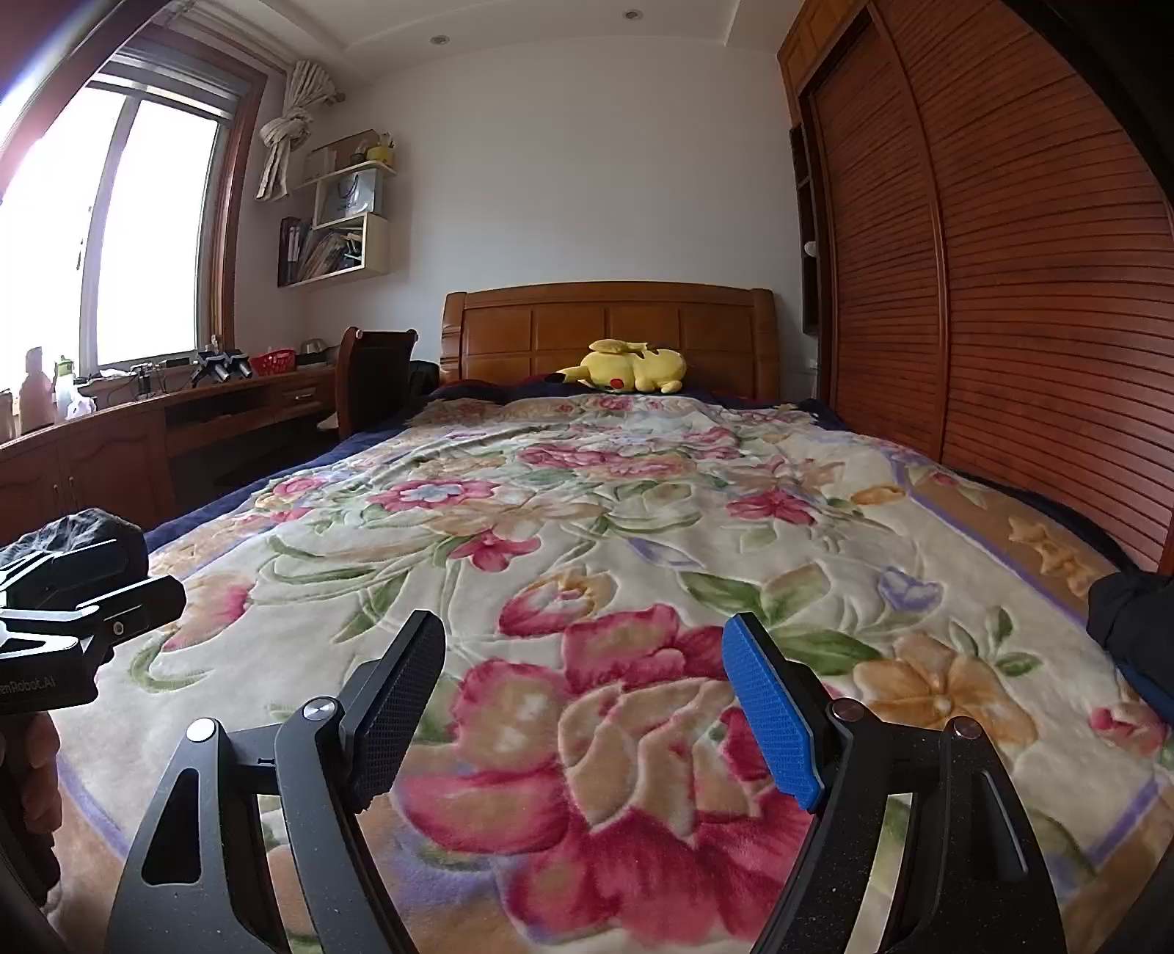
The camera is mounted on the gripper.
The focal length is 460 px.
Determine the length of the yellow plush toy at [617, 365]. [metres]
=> 0.39 m.
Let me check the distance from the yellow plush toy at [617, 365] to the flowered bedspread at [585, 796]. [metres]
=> 1.60 m.
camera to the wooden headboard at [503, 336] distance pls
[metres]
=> 1.86 m.
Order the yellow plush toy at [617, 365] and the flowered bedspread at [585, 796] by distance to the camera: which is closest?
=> The flowered bedspread.
